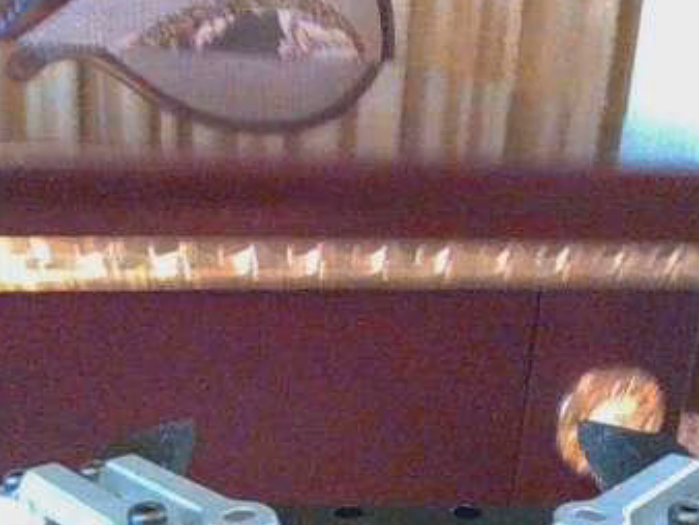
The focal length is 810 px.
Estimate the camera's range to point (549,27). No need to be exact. 2.5 m
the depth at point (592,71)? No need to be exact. 2.5 m
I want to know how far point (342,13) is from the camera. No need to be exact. 1.7 m
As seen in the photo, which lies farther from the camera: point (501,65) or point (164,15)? Point (501,65)
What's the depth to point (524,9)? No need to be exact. 2.4 m
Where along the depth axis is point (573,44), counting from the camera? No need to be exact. 2.5 m
